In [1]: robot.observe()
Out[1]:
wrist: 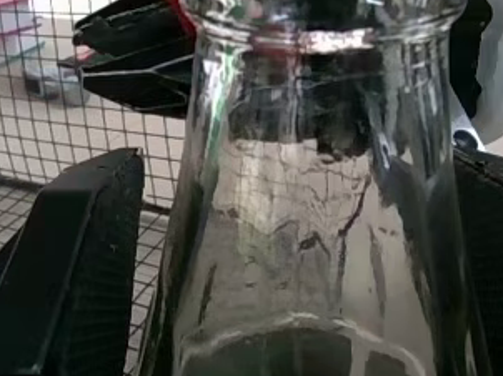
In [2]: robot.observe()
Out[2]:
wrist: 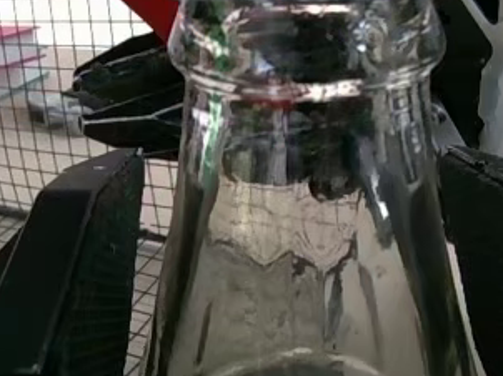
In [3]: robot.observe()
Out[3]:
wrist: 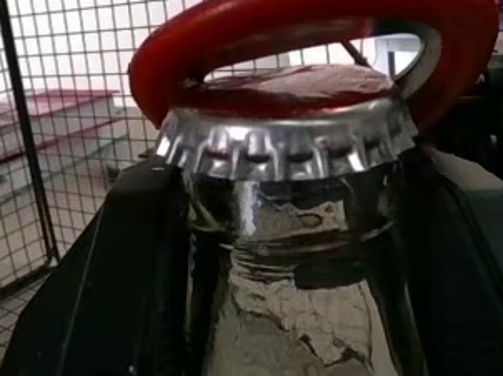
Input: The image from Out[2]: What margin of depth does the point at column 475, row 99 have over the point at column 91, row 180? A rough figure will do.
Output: 9 cm.
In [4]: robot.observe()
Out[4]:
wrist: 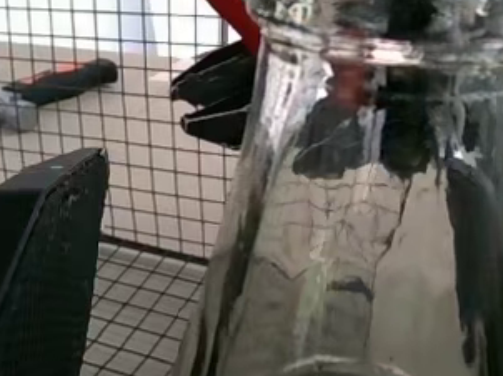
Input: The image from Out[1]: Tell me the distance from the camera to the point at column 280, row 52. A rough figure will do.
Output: 7 cm.
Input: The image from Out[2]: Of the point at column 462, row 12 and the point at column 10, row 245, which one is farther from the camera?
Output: The point at column 462, row 12.
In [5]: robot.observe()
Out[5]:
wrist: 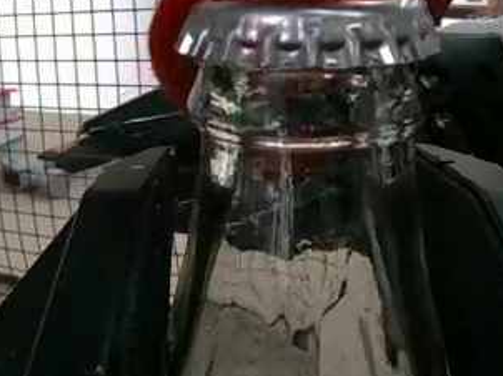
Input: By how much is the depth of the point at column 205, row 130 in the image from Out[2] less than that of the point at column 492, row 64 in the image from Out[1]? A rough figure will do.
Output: 9 cm.
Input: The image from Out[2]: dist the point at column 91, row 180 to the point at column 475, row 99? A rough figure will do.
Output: 13 cm.
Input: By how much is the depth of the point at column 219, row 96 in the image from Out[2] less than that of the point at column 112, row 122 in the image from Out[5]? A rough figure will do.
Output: 6 cm.
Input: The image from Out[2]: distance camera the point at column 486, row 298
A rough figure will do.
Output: 9 cm.
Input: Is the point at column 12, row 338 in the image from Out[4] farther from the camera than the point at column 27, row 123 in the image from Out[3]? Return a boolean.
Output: False
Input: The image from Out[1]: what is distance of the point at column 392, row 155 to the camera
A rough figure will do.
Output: 8 cm.
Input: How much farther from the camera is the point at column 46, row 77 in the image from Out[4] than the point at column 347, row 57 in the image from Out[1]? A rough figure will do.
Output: 51 cm.
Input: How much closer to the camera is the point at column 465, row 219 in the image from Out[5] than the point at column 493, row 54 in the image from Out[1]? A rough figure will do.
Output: 9 cm.
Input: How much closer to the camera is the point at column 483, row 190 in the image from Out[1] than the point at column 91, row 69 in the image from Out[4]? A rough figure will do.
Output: 54 cm.
